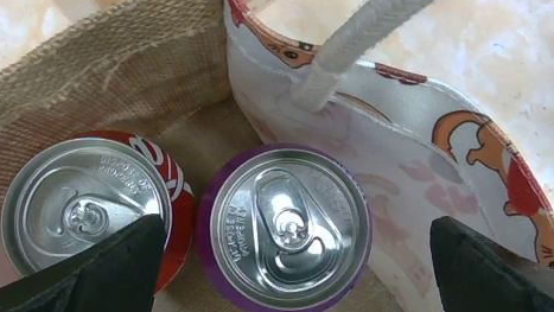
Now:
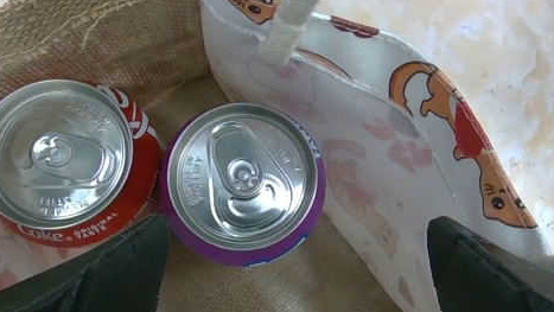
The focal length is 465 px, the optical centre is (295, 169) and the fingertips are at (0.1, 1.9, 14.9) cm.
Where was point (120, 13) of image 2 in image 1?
[143, 53]
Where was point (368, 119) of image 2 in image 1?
[405, 160]
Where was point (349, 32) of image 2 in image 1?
[394, 79]
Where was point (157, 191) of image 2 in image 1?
[194, 244]
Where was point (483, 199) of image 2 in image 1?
[538, 261]
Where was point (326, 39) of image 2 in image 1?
[367, 84]
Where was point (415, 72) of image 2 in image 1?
[464, 121]
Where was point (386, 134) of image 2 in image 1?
[424, 176]
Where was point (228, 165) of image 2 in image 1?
[274, 217]
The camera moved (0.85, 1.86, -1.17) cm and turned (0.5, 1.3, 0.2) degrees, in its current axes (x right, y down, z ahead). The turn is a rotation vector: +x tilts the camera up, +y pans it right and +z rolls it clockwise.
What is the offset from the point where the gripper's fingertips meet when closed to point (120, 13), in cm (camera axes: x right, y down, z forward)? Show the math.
Same point in image 1: (143, 53)
Lens distortion: small
Without the rotation = (143, 53) rotated by (-0.5, -1.3, -0.2) degrees = (131, 57)
Disparity in y = 57 − 13 = 44 px
Pixels from centre = 57 − 169 = -112 px
Depth = (focal length × move down − pixels from centre × move ahead) ÷ disparity = (465 × 1.86 − (-112) × (-1.17)) ÷ 44 = (864.9 − 131.04) ÷ 44 = 733.86 ÷ 44 = 16.7 cm
Right of the camera = (x − centre x) × depth ÷ focal length = (120 − 295) × 16.7 ÷ 465 = -6.3 cm
Down from the camera = (y − centre y) × depth ÷ focal length = (13 − 169) × 16.7 ÷ 465 = -5.6 cm
From the fingertips = (right, down, depth) − fingertips = (-6.3, -5.6, 16.7) − (0.1, 1.9, 14.9) = (-6.4, -7.5, 1.8) cm
Between the fingers? no
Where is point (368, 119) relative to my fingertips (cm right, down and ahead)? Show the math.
Same point in image 1: (405, 160)
Lens distortion: small
Without the rotation = (405, 160) rotated by (-0.5, -1.3, -0.2) degrees = (394, 164)
Disparity in y = 164 − 119 = 45 px
Pixels from centre = 164 − 169 = -5 px
Depth = (focal length × move down − pixels from centre × move ahead) ÷ disparity = (465 × 1.86 − (-5) × (-1.17)) ÷ 45 = (864.9 − 5.85) ÷ 45 = 859.05 ÷ 45 = 19.1 cm
Right of the camera = (x − centre x) × depth ÷ focal length = (368 − 295) × 19.1 ÷ 465 = 3.0 cm
Down from the camera = (y − centre y) × depth ÷ focal length = (119 − 169) × 19.1 ÷ 465 = -2.1 cm
From the fingertips = (right, down, depth) − fingertips = (3.0, -2.1, 19.1) − (0.1, 1.9, 14.9) = (2.9, -4.0, 4.2) cm
Between the fingers? no
